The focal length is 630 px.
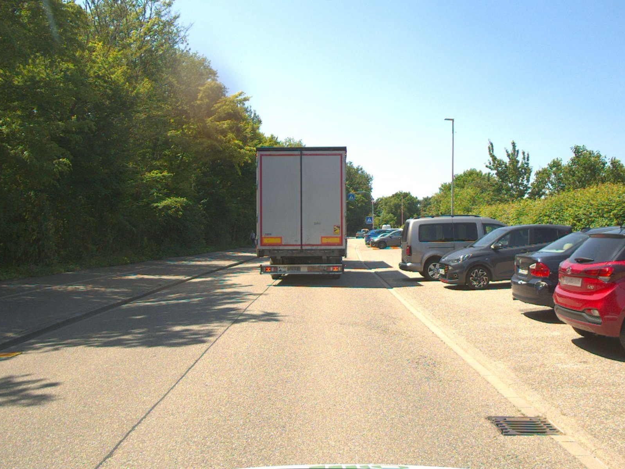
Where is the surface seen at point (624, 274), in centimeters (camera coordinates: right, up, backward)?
(354, -44, -709)

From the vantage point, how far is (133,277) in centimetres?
2070

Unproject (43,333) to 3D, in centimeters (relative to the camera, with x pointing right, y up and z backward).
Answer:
(-448, -158, -1060)

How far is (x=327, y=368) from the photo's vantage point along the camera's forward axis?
709cm

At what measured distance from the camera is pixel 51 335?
10.3 m

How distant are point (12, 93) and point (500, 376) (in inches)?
862

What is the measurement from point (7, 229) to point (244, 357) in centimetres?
1577

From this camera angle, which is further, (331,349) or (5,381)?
(331,349)

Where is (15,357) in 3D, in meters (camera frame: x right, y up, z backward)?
(-3.96, -1.56, -8.49)

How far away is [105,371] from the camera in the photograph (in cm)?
718

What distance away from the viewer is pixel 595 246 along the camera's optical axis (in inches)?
310

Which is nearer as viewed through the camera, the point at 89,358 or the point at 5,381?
the point at 5,381

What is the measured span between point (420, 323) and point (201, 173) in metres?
41.3

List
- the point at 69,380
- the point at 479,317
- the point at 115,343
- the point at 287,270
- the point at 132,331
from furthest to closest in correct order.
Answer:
the point at 287,270 → the point at 479,317 → the point at 132,331 → the point at 115,343 → the point at 69,380

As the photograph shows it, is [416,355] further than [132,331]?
No

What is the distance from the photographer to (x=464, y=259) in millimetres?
15566

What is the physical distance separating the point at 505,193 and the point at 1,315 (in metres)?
34.9

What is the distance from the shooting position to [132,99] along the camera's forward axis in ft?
83.5

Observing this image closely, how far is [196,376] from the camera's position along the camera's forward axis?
667cm

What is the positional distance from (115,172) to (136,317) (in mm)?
17826

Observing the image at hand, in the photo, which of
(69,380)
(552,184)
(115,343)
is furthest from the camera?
(552,184)

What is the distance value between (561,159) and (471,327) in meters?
21.1

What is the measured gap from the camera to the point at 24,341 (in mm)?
9836
